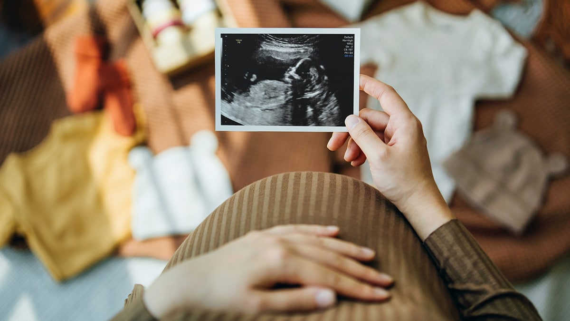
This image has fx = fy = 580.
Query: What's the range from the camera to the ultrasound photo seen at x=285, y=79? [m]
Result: 0.523 meters from the camera.
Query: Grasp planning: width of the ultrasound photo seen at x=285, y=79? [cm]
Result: Around 12.7 centimeters, I'd say.
